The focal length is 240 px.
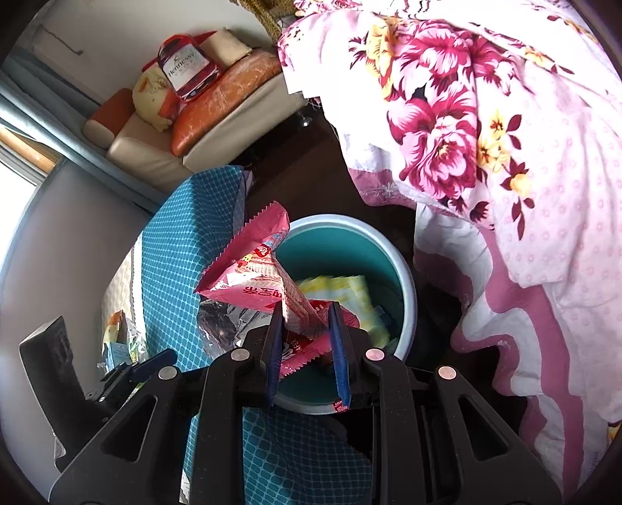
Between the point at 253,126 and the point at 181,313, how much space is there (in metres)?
0.95

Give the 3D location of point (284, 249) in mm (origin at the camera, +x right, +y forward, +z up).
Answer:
(-31, 336, 1)

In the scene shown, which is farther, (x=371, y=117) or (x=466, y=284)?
(x=466, y=284)

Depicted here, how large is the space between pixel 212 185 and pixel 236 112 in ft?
2.11

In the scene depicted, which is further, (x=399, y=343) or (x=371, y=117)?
(x=371, y=117)

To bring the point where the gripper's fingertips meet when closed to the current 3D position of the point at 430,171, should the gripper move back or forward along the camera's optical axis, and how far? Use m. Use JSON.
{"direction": "forward", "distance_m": 0.057}

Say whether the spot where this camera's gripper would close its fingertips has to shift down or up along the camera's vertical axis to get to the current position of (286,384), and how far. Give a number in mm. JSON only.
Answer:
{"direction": "down", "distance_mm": 135}

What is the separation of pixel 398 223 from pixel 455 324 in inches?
15.61

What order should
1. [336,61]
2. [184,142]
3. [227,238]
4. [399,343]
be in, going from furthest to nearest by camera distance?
[184,142], [227,238], [336,61], [399,343]

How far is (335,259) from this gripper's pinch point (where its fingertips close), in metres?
0.24

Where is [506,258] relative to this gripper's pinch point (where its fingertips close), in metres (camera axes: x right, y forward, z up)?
(0.153, 0.007, 0.031)

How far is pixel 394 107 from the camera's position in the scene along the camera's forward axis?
0.628 ft

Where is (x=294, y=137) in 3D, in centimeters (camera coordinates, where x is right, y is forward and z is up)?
(-6.9, 116.5, 59.9)

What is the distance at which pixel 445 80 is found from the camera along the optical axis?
0.14m

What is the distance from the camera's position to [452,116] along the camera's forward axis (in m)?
0.15

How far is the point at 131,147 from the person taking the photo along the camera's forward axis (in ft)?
2.54

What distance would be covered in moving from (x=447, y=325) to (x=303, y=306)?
0.45 metres

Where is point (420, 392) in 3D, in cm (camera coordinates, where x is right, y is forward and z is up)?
(3.7, 6.2, -4.7)

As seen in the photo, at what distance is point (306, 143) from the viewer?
1.11m

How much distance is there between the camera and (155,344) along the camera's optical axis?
0.988ft

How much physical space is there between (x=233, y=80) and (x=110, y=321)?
105.6cm

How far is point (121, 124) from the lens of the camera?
2.652 feet

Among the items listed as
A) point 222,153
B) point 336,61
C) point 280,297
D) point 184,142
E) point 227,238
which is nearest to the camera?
point 280,297

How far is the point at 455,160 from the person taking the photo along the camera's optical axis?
0.16 metres

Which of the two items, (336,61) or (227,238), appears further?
(227,238)

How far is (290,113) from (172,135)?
2.063 ft

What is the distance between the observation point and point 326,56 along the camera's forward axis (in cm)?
28.2
